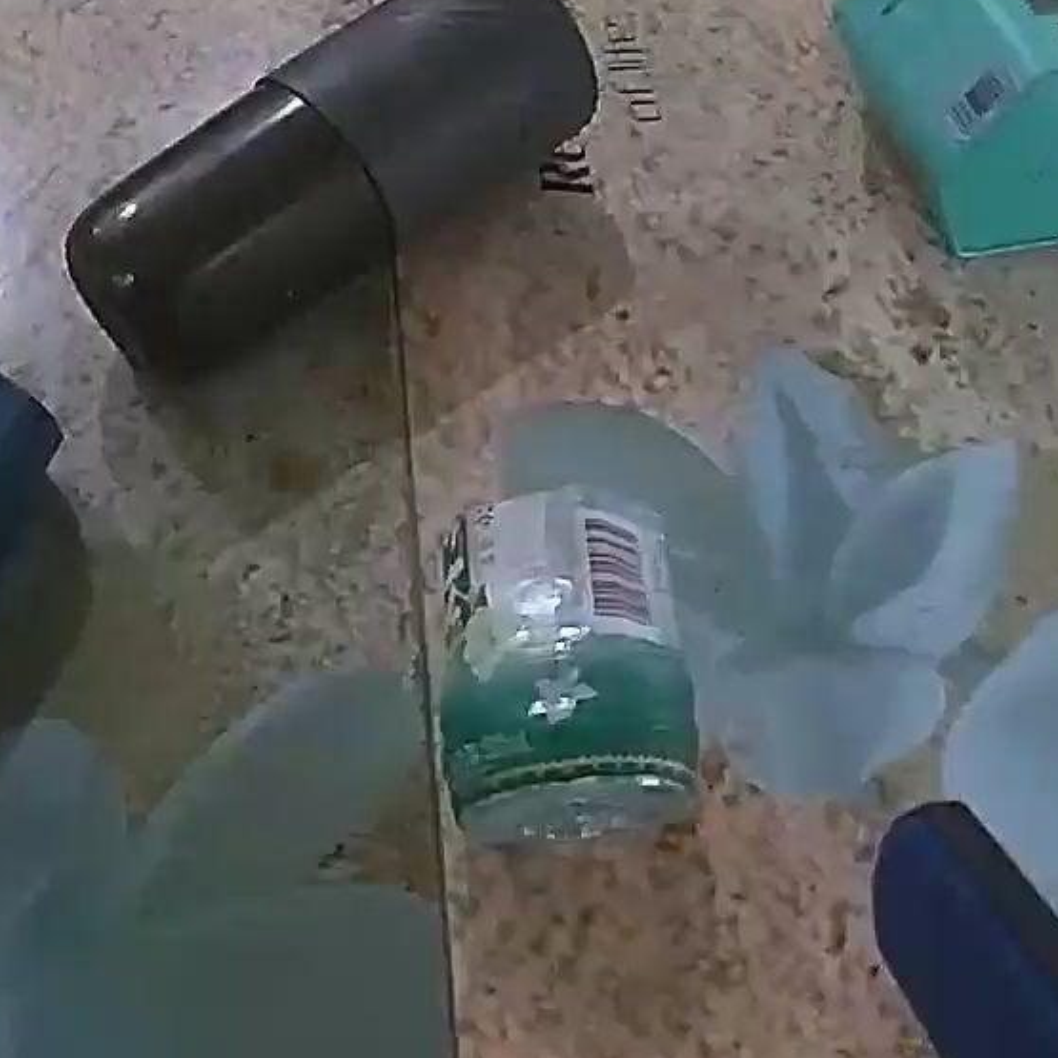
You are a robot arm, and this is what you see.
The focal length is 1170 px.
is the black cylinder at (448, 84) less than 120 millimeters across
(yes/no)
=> yes
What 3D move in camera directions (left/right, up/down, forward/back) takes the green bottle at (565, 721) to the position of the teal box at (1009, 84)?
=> right: 158 millimeters, then up: 180 millimeters, then forward: 65 millimeters
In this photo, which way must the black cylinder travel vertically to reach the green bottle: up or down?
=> down
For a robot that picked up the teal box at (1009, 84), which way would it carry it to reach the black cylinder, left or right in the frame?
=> left
